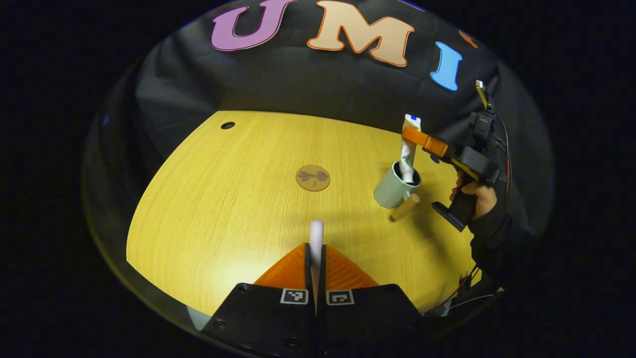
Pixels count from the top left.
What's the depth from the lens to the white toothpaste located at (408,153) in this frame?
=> 0.266 metres
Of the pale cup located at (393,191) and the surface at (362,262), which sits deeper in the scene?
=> the pale cup located at (393,191)
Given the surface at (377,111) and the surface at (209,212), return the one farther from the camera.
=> the surface at (377,111)
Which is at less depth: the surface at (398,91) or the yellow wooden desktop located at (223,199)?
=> the yellow wooden desktop located at (223,199)
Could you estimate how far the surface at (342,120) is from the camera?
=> 0.635 metres
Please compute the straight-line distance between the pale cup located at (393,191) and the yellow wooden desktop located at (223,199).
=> 0.374 metres
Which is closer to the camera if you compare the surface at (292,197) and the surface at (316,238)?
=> the surface at (316,238)
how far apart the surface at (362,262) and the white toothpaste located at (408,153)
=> 0.255 metres
